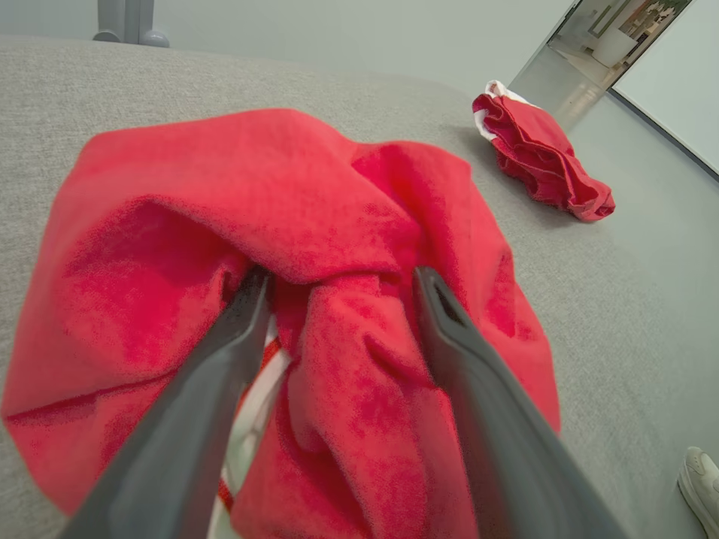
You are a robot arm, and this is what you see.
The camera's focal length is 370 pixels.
How far is the spot at pixel (669, 155) from where the picture was taken?
=> 2940 millimetres.
What's the z-distance of the spot at pixel (365, 173) from the camera?
=> 111 millimetres.
What is the distance between the spot at pixel (472, 83) and the spot at pixel (40, 54), measured point to point?
=> 1020 millimetres.
distance from camera to the spot at pixel (692, 144)?
=> 3225 millimetres.
Along the viewing direction, how far away is the spot at pixel (452, 259)?
=> 102 millimetres.
please estimate depth for the spot at pixel (472, 83)
=> 1005 millimetres.
